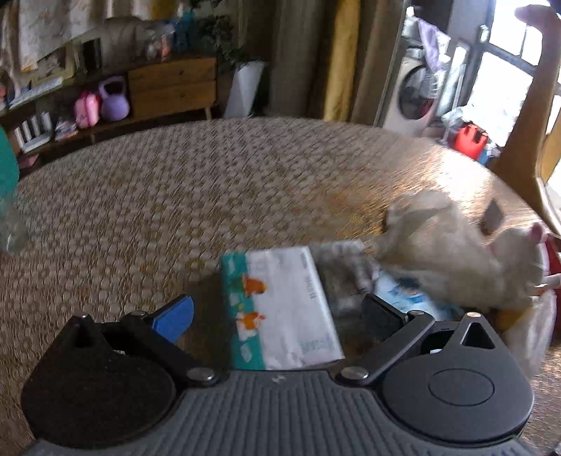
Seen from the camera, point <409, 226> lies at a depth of 251 mm.
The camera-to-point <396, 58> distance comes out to 1230 mm.
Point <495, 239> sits 262 mm from the camera.
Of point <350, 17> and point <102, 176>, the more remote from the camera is point <350, 17>.
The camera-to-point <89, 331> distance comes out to 68 mm.
